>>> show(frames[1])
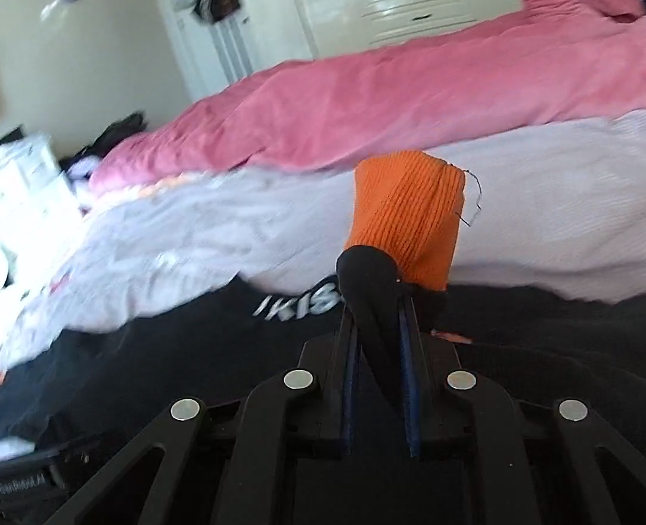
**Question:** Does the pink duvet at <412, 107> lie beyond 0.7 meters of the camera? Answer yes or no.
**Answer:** No.

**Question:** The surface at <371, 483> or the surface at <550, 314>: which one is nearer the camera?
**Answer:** surface at <371, 483>

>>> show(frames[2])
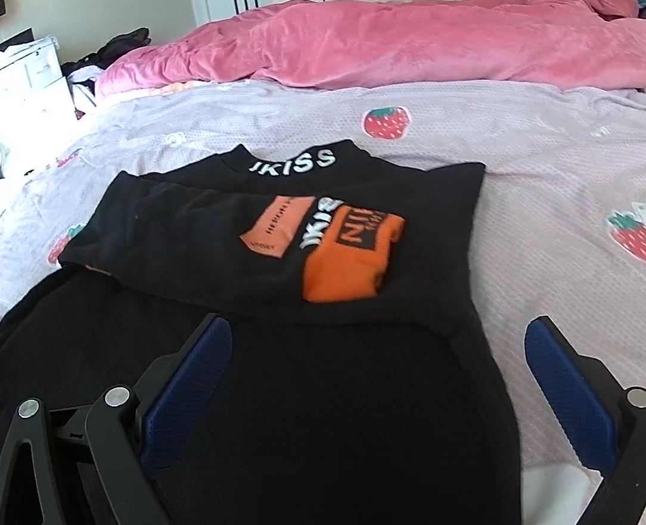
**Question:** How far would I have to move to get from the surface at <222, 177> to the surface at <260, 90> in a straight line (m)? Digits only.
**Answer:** 0.285

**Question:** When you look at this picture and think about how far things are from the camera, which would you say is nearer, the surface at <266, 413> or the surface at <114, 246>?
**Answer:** surface at <266, 413>

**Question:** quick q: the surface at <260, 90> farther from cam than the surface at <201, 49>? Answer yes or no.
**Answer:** No.

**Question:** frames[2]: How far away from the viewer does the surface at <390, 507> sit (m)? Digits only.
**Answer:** 0.137

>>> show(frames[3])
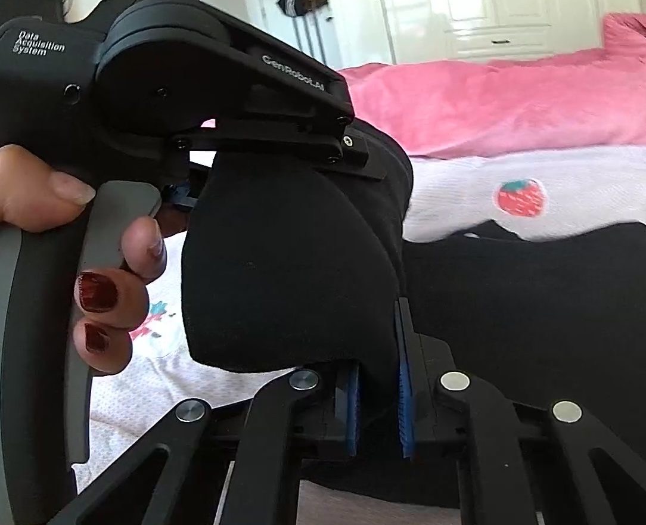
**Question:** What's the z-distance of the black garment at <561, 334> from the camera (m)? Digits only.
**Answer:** 0.192

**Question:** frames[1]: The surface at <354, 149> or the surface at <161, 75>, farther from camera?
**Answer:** surface at <161, 75>

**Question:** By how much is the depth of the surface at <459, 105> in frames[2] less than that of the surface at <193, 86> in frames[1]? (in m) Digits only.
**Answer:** 2.741

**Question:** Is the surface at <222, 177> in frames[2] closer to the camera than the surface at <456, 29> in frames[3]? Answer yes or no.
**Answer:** Yes.

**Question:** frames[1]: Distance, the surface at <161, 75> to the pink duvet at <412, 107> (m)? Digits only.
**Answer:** 3.216

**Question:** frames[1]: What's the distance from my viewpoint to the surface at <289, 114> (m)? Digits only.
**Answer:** 0.541

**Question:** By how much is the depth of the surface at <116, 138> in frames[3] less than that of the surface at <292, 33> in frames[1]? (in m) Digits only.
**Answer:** 2.185

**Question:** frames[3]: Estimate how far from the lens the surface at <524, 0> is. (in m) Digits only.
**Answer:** 1.774

